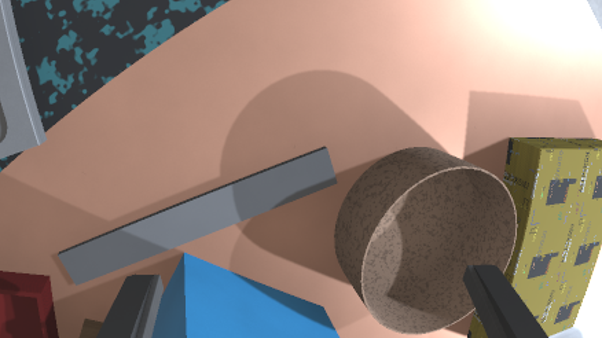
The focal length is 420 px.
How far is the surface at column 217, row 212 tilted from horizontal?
~0°
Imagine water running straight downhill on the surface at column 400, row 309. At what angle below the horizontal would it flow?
~89°
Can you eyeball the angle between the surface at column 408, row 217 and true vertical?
~90°
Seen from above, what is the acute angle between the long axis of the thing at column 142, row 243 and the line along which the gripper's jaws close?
~17°
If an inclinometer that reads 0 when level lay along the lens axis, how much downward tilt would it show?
~68°
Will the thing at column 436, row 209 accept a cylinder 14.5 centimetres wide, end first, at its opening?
No
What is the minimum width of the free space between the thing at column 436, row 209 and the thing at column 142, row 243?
~1.1 centimetres
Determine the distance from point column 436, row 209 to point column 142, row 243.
~17.8 centimetres
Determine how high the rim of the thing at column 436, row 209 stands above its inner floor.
~4.2 centimetres
